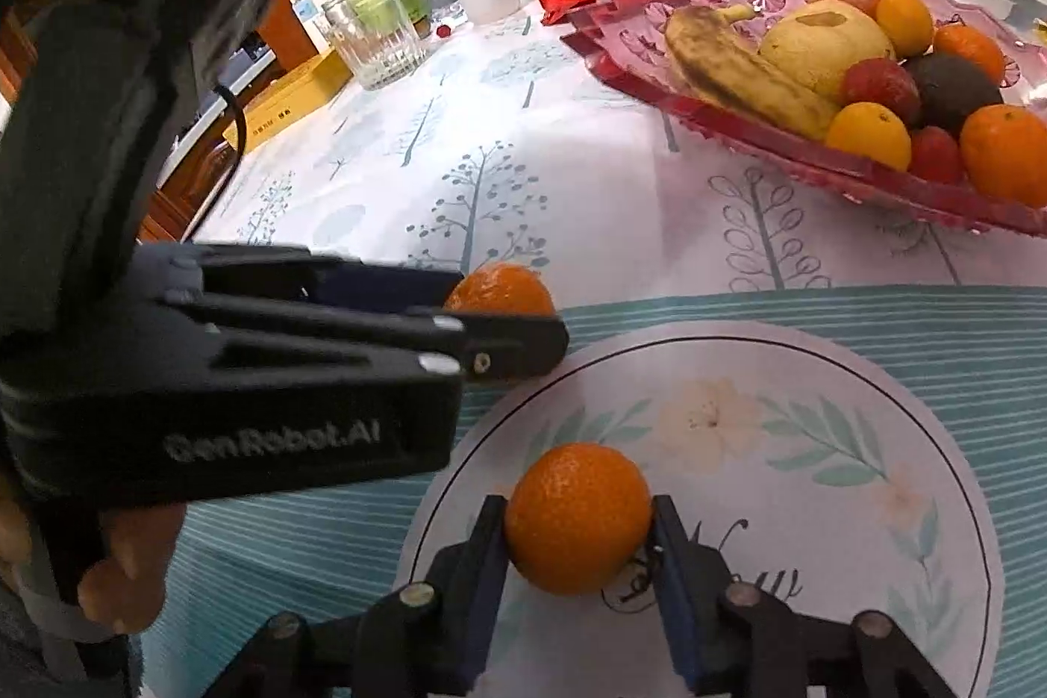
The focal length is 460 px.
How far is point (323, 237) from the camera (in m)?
0.246
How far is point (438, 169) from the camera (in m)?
0.239
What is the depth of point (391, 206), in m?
0.235
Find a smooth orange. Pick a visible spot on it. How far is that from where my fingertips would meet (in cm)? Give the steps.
Where the fingertips would meet: pixel (581, 514), depth ≈ 12.9 cm
Smooth orange: pixel (580, 519), depth ≈ 9.7 cm
Forward = object depth − fingertip depth = 9.7 − 12.9 = -3.2 cm
Right of the fingertips ≈ 0.0 cm
Down from the fingertips ≈ -0.8 cm
Straight-line distance = √(forward² + right² + down²) = √((-3.2)² + 0.0² + (-0.8)²) = 3.3 cm
